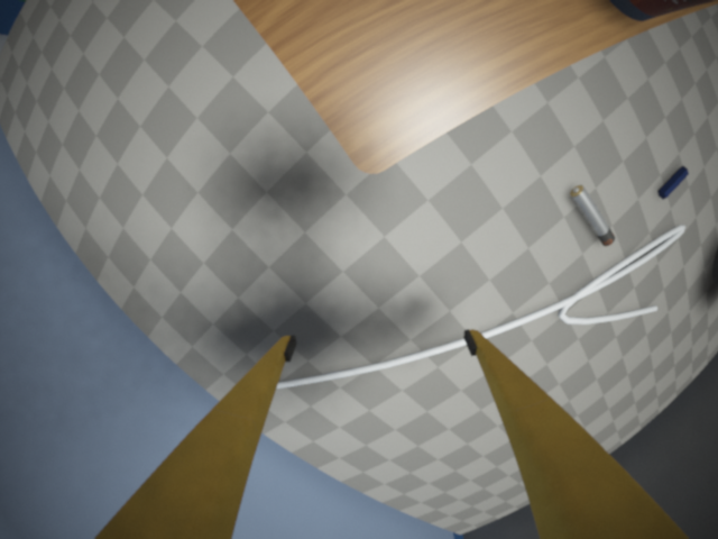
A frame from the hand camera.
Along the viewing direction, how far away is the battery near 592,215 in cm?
14.8
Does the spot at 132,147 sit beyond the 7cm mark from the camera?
Yep
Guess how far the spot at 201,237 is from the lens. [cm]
17.2
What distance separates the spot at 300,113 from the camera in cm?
14.7
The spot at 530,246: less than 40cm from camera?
Yep
